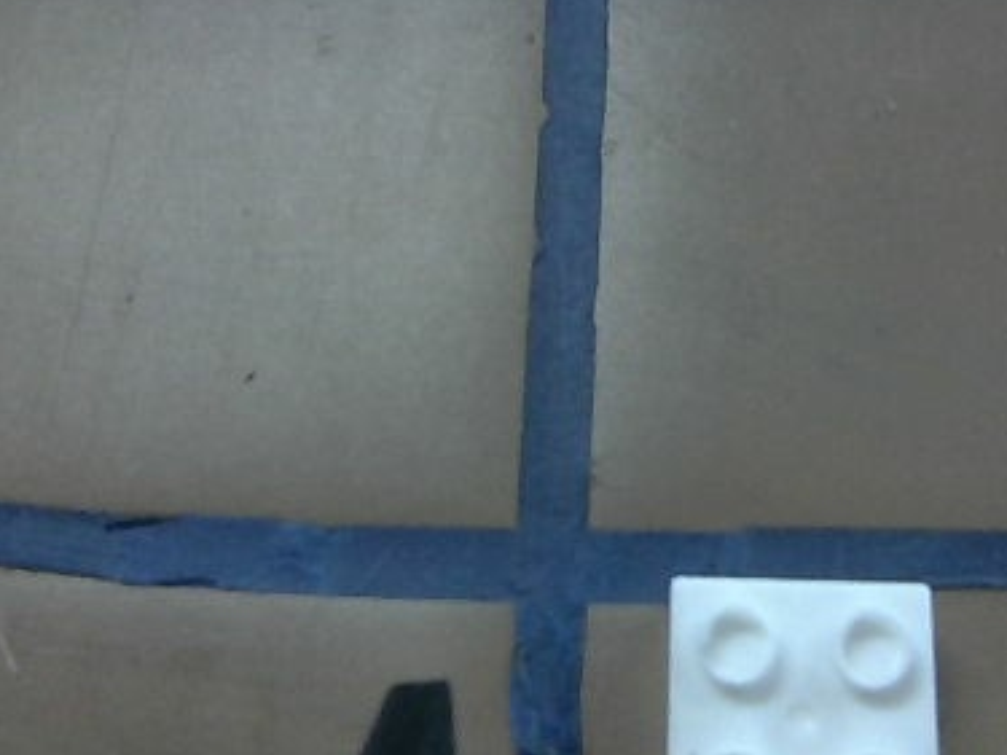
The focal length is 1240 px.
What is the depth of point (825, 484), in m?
0.18
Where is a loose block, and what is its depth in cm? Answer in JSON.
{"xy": [809, 721], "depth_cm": 15.0}
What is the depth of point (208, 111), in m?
0.20
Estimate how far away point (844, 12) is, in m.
0.20
